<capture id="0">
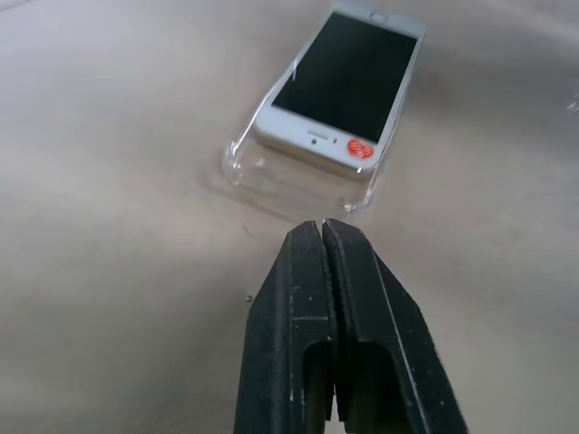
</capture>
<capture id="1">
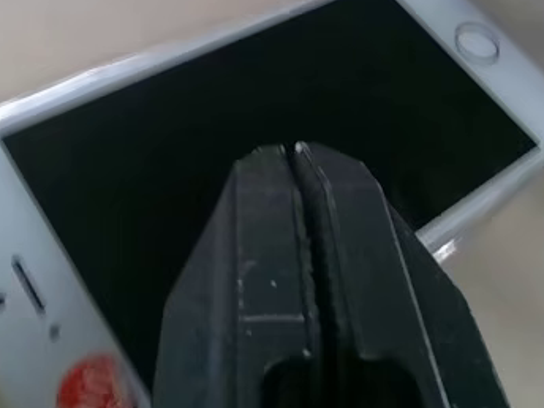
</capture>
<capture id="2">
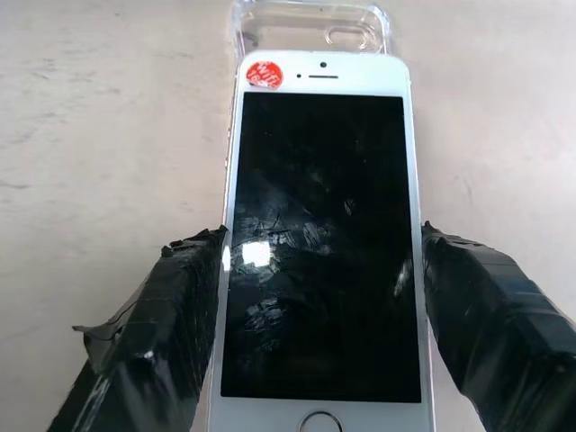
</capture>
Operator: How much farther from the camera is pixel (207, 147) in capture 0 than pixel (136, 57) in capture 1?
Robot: 0.020m
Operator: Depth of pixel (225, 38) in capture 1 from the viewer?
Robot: 0.120m
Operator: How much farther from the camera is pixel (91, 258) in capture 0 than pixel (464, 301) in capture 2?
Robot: 0.030m
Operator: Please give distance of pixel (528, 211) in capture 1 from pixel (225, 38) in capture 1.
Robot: 0.071m
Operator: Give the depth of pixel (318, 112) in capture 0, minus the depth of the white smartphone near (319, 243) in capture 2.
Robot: 0.047m
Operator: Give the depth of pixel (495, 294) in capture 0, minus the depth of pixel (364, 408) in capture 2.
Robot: 0.029m
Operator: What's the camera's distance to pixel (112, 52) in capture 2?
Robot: 0.118m
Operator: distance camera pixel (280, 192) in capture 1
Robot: 0.078m
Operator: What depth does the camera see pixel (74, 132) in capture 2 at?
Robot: 0.111m
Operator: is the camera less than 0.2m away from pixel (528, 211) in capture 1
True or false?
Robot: True
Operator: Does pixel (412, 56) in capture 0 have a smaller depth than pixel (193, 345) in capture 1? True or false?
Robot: False
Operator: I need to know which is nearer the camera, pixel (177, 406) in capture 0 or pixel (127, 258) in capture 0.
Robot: Pixel (177, 406) in capture 0
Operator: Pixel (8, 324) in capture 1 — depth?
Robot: 0.086m
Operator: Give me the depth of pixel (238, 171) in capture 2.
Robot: 0.106m
